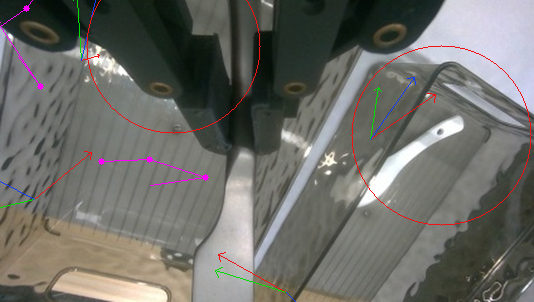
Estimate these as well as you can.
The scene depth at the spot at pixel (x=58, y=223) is 22.9 centimetres.
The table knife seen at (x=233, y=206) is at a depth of 8.1 centimetres.
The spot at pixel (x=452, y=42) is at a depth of 23.3 centimetres.
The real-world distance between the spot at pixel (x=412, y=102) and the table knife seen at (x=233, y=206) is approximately 13.6 centimetres.
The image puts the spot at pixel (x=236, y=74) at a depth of 9.1 centimetres.
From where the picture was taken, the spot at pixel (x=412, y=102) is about 16.4 centimetres away.
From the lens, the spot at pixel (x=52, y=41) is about 5.3 centimetres away.
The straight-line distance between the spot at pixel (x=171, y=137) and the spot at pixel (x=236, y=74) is 14.6 centimetres.
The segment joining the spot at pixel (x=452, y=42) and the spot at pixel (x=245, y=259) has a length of 25.8 centimetres.
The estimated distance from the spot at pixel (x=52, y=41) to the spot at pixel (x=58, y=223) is 23.6 centimetres.
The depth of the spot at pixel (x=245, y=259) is 7.8 centimetres.
